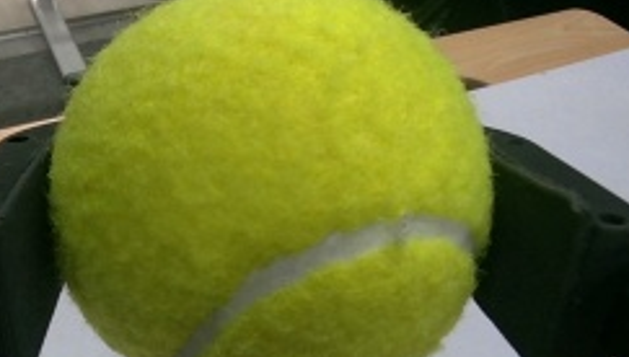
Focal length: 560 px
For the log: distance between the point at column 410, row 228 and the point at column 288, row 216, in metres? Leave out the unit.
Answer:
0.016
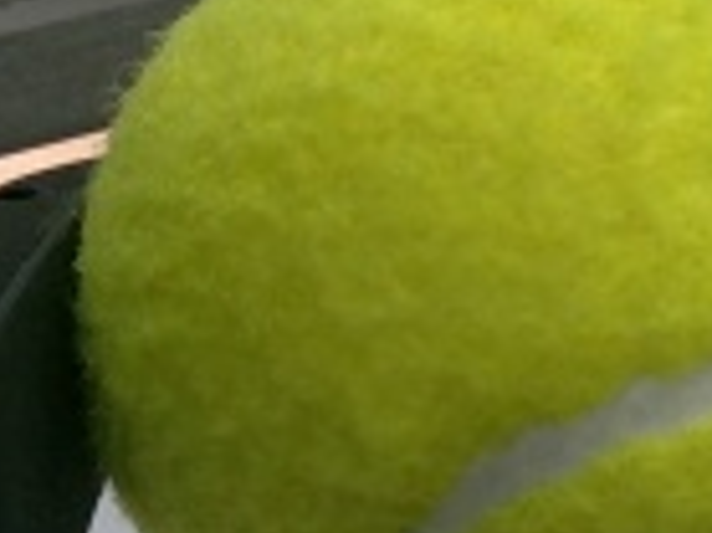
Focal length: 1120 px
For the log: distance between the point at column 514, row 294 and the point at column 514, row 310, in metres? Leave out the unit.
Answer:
0.001
